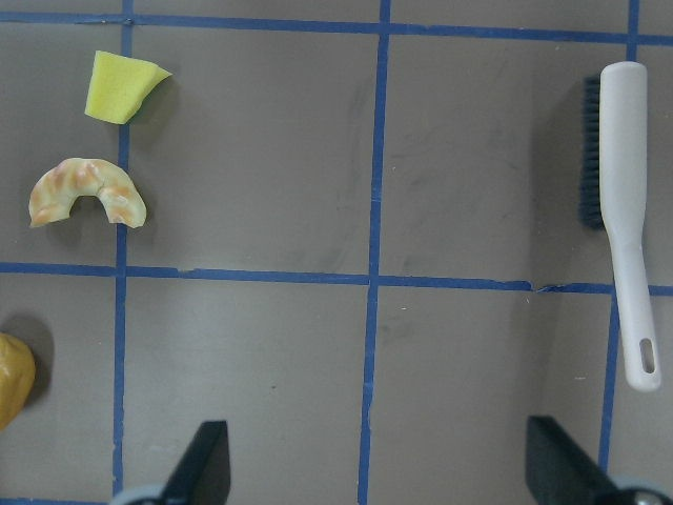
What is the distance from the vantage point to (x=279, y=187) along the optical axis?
468mm

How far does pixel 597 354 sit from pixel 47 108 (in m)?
0.586

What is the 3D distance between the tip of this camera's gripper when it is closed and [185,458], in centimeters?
6.4

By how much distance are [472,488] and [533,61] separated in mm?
421

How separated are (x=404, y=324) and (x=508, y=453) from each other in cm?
16.8

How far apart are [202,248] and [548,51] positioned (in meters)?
0.380

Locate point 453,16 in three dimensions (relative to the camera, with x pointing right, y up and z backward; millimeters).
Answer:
(104, 219, -456)

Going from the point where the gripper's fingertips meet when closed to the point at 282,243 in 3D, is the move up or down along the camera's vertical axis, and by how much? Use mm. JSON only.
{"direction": "up", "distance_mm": 66}

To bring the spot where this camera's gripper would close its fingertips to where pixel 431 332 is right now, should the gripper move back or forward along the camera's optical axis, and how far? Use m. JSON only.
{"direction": "forward", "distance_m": 0.317}

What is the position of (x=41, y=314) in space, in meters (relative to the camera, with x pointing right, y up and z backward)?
(-0.296, -0.064, -0.477)

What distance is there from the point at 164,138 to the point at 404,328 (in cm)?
29.6

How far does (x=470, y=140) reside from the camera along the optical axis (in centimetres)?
46.4

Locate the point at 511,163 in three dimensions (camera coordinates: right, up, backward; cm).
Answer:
(16.2, 8.2, -46.6)

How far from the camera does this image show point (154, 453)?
485 mm

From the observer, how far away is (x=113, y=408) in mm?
482

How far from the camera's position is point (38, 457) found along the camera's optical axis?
0.485 metres

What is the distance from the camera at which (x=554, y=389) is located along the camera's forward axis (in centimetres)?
48.0

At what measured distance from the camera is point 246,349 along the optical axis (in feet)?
1.569

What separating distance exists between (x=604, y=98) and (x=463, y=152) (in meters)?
0.125

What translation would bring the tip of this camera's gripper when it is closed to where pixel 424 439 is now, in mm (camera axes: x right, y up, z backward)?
(70, -129, -324)

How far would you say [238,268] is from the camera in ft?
1.552

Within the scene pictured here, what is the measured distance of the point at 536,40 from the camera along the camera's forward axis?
0.457 metres
